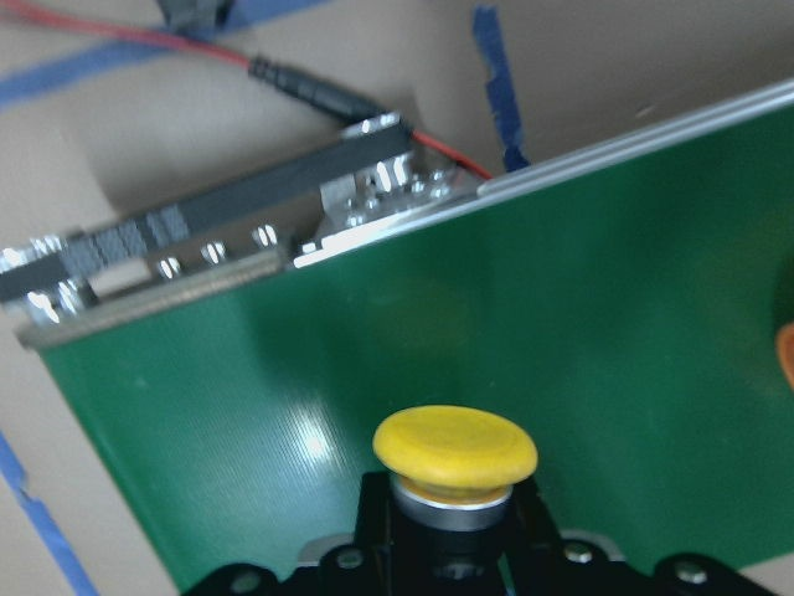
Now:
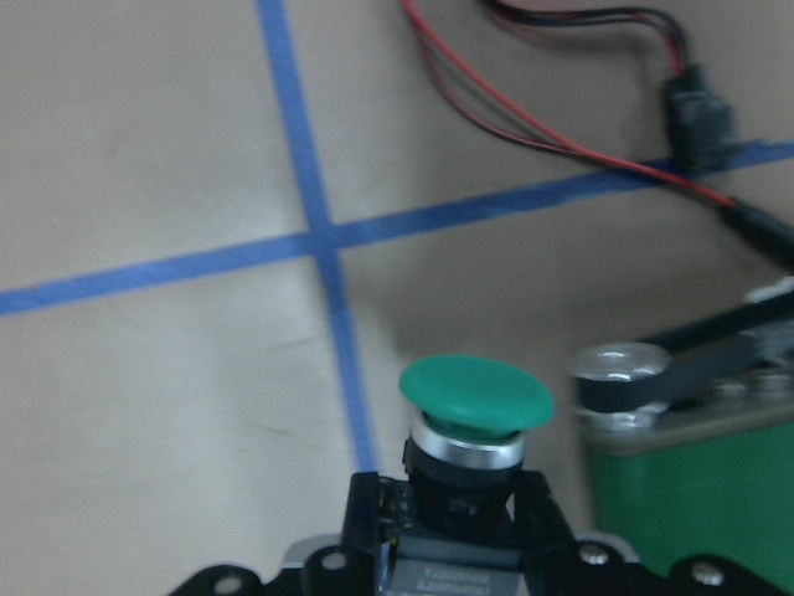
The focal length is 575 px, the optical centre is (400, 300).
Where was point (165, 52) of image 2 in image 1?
out of view
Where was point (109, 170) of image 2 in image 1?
out of view
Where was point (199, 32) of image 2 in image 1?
out of view
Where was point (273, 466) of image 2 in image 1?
out of view
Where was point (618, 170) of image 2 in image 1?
[122, 40]
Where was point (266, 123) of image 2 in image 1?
out of view
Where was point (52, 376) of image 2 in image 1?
out of view
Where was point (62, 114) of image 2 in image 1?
out of view
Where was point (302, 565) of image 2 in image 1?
on the gripper
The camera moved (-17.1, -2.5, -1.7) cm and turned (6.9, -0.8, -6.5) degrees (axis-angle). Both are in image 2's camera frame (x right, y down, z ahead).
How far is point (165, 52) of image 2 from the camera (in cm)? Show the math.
Same point in image 1: out of view, so can't triangulate
Estimated depth ≈ 21.5 cm
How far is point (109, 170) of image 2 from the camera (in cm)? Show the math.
Same point in image 1: out of view, so can't triangulate
Estimated depth ≈ 22.4 cm
